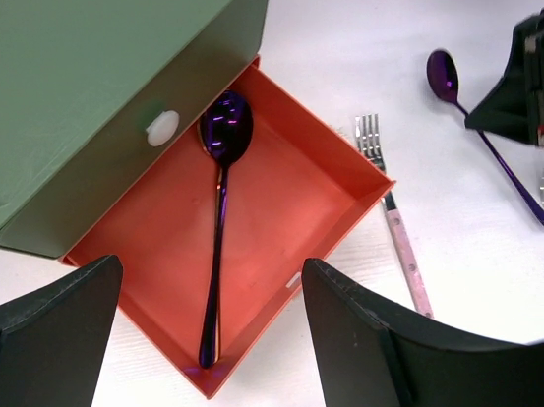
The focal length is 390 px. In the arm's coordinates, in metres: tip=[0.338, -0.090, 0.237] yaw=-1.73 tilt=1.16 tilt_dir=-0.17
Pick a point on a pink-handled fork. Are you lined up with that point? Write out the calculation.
Pink-handled fork: pixel (396, 230)
Where the gripper would land, going straight down: (215, 296)
Error right in the image ≈ 0.174 m
Error up in the image ≈ 0.067 m
Image right, in the arm's axes = (cos(yaw), sin(yaw)) = (cos(-1.73), sin(-1.73)) = (-0.159, -0.987)
Image up, in the arm's axes = (-sin(yaw), cos(yaw)) = (0.987, -0.159)
Move = error right × image right + error up × image up = 0.174 × (-0.159, -0.987) + 0.067 × (0.987, -0.159) = (0.038, -0.182) m
New position = tip + move = (0.338, -0.090) + (0.038, -0.182) = (0.376, -0.272) m
Distance to move = √(0.038² + (-0.182)²) = 0.186 m
Lined up (within 0.02 m)? 0.186 ≥ 0.02, so no
